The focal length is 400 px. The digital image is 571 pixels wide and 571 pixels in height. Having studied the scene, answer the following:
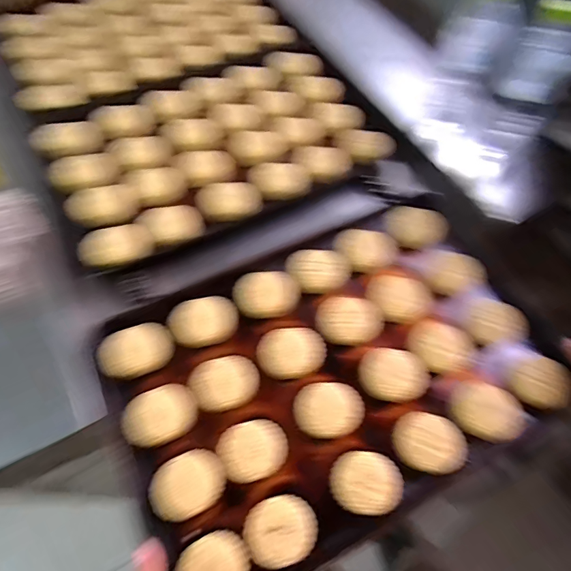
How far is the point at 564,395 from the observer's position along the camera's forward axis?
0.521 metres

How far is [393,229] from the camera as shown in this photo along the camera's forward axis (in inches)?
25.98

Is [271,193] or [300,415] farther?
[271,193]

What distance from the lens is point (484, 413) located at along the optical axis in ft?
1.676

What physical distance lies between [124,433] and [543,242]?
91.9 centimetres

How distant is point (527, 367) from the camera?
54.0cm

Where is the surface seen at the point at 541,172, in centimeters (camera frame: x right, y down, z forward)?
(43.8, -19.4, 67.7)

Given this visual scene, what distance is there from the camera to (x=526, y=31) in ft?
1.758

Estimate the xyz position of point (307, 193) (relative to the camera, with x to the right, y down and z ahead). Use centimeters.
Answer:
(3.9, -16.4, 70.1)

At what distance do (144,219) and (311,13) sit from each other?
76.0 cm

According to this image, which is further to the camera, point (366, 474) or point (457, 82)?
point (457, 82)

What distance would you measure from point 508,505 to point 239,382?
1.203 meters

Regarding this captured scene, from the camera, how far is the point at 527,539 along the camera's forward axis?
3.996ft

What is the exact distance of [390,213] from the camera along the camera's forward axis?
67.3 cm

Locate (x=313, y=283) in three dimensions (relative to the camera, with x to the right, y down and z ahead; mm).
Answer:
(42, -4, 599)

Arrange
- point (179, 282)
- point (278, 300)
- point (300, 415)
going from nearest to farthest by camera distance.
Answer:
point (300, 415) < point (278, 300) < point (179, 282)

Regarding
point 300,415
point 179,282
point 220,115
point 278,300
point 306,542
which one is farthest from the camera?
point 220,115

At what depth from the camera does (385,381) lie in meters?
0.535

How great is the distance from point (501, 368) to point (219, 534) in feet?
1.375

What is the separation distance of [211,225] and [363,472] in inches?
17.18

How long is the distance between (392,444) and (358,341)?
141mm

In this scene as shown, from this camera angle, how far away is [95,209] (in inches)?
25.68

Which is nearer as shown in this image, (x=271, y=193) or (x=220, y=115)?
(x=271, y=193)
